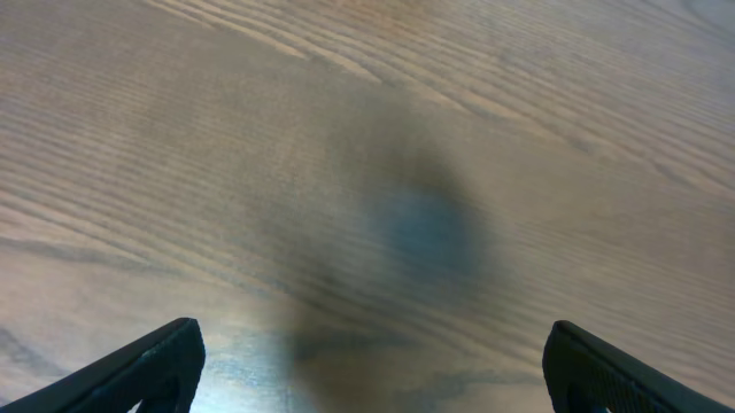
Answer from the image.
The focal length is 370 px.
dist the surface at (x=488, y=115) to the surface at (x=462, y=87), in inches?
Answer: 1.3 inches
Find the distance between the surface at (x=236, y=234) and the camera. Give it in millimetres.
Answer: 231 millimetres
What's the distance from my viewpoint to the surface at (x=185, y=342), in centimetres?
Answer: 8.8 centimetres
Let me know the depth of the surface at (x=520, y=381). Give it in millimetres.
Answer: 227 millimetres
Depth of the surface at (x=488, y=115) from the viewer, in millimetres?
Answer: 299 millimetres
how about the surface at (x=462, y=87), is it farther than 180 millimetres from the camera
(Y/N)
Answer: Y
